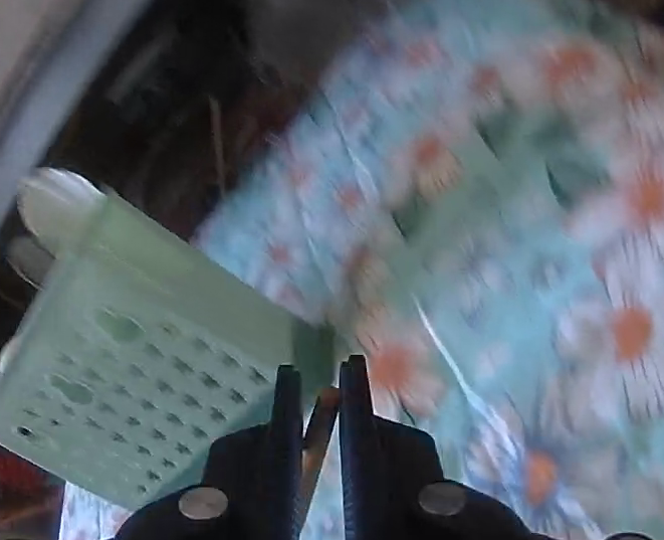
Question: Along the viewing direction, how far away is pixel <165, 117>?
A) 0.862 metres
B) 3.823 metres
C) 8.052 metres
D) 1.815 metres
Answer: A) 0.862 metres

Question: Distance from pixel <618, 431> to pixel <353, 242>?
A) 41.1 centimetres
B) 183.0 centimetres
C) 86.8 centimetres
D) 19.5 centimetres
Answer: D) 19.5 centimetres

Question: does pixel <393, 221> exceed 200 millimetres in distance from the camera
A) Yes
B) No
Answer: A) Yes

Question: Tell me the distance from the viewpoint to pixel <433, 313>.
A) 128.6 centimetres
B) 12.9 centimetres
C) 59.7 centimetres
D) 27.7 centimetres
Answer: D) 27.7 centimetres

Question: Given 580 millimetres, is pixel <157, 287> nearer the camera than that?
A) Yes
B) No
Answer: A) Yes

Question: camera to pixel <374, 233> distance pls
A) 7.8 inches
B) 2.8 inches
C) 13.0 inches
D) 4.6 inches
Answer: C) 13.0 inches

